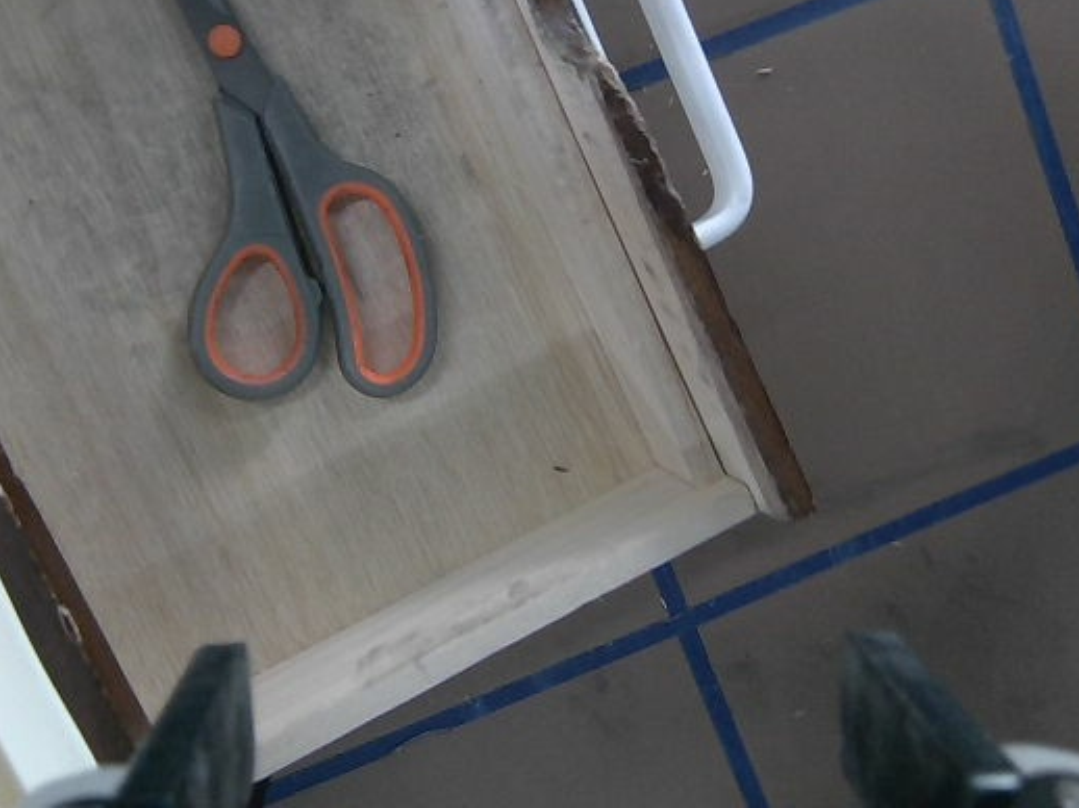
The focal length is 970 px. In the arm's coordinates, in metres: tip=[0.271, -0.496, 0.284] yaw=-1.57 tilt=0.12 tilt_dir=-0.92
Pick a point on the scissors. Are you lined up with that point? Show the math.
Scissors: at (292, 188)
Spot straight below the gripper: (462, 474)
Error right in the picture ≈ -0.051 m
Error up in the picture ≈ 0.093 m
Picture right, in the arm's axes = (cos(yaw), sin(yaw)) = (cos(-1.57), sin(-1.57)) = (0.001, -1.000)
Picture up, in the arm's axes = (-sin(yaw), cos(yaw)) = (1.000, 0.001)
Move = error right · picture right + error up · picture up = -0.051 · (0.001, -1.000) + 0.093 · (1.000, 0.001) = (0.093, 0.051) m
Goal = tip + move = (0.271, -0.496) + (0.093, 0.051) = (0.364, -0.445) m
Distance to move = √(0.093² + 0.051²) = 0.106 m
Lined up (within 0.02 m)? 0.106 ≥ 0.02, so no
